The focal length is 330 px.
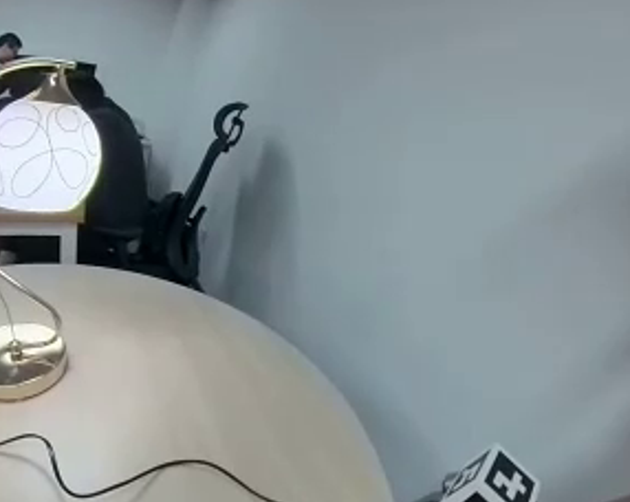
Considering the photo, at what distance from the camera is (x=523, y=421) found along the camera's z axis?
0.555 meters

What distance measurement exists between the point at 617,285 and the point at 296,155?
1174mm

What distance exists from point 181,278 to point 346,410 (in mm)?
1139

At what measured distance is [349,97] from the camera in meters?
1.185

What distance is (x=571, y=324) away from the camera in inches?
21.06

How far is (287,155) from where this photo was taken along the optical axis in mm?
1443

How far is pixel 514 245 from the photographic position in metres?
0.664

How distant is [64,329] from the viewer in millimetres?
502

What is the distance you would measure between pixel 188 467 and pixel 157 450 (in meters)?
0.047

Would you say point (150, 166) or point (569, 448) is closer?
point (569, 448)

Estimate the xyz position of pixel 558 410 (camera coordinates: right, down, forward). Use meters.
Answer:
(0.489, 0.286, 0.507)

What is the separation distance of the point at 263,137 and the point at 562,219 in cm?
135.1

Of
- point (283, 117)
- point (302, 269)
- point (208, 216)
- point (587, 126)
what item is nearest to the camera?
point (587, 126)

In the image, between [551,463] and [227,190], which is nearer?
[551,463]

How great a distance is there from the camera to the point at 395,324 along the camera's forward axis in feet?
2.893

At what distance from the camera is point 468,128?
2.643ft

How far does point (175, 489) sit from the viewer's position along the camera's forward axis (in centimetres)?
30.4

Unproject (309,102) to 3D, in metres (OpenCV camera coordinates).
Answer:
(-0.027, -0.597, 1.379)

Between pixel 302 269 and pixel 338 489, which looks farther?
pixel 302 269

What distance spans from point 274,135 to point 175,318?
112.6cm

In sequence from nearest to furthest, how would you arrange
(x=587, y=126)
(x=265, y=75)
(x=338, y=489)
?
1. (x=338, y=489)
2. (x=587, y=126)
3. (x=265, y=75)

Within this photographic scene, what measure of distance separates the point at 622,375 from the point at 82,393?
89.5 cm

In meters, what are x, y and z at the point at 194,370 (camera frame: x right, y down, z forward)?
(-0.203, 0.188, 0.514)
